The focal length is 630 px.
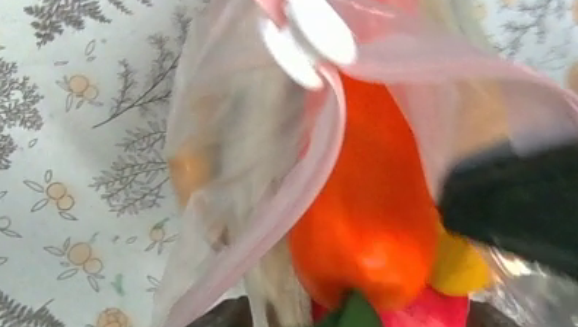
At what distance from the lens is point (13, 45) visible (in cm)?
36.8

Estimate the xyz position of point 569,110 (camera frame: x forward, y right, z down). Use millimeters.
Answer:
(110, 51, -10)

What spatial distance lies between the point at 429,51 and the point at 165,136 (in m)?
0.282

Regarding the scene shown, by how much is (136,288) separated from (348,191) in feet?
0.762

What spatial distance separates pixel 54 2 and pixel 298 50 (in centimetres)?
29.2

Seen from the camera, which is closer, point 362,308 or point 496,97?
point 496,97

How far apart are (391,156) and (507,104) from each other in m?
0.062

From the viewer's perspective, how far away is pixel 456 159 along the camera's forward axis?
126 millimetres

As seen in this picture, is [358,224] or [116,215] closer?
[358,224]

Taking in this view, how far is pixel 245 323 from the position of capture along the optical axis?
14.1cm

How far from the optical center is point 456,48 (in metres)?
0.118

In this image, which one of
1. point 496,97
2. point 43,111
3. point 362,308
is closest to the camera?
point 496,97

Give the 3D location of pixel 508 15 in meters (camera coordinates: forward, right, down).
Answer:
(0.452, 0.160, -0.107)

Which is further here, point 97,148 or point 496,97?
point 97,148

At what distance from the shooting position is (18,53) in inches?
14.51

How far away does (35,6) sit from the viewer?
0.374 m

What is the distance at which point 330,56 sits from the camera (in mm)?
119

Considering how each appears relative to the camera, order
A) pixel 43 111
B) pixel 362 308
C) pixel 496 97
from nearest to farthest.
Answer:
pixel 496 97 → pixel 362 308 → pixel 43 111

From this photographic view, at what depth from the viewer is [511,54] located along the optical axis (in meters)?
0.449

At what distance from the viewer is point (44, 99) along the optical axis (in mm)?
369

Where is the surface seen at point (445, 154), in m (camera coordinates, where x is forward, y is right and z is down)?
(0.133, 0.034, -0.002)

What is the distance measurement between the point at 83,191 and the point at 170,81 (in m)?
0.081
